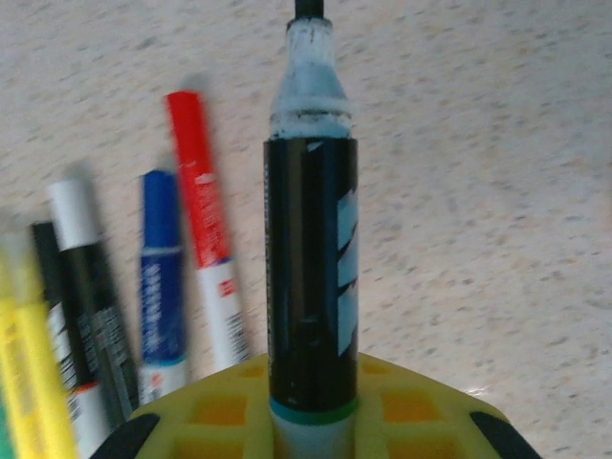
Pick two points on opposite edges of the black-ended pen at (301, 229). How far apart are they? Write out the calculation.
Real span ≈ 1.5 cm
Edge pixels: (266, 229), (357, 229)
Apparent span = 357 - 266 = 91 px
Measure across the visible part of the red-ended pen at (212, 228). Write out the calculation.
Real span ≈ 1.5 cm
Edge pixels: (191, 232), (225, 226)
Apparent span = sqrt((225 - 191)^2 + (232 - 226)^2) = 35 px
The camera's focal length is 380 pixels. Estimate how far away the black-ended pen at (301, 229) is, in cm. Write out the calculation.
Distance = focal length * real span / apparent span = 380 * 1.5 / 91 = 6.3 cm
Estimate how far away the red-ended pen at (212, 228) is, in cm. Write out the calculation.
Distance = focal length * real span / apparent span = 380 * 1.5 / 35 = 16.3 cm
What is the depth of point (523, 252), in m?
0.154
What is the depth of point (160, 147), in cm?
17.5
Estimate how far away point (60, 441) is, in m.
0.179
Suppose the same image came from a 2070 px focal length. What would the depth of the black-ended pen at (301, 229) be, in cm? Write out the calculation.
Distance = focal length * real span / apparent span = 2070 * 1.5 / 91 = 34.1 cm
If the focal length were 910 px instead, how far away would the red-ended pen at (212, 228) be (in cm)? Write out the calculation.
Distance = focal length * real span / apparent span = 910 * 1.5 / 35 = 39.0 cm
